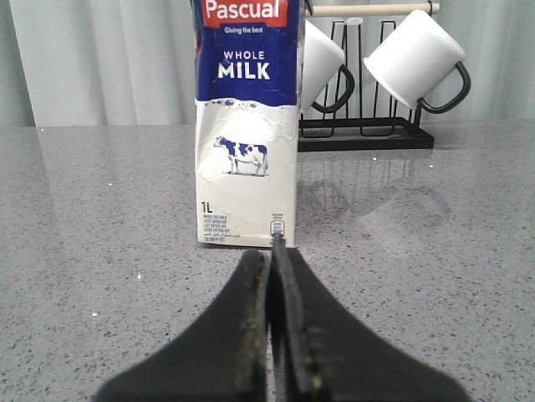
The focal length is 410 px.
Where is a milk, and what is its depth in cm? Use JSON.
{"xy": [247, 126], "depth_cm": 27.9}
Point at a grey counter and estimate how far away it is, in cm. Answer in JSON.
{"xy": [101, 252], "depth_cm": 31.7}
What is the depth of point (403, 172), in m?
0.468
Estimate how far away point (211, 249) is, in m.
0.315
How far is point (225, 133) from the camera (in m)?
0.284
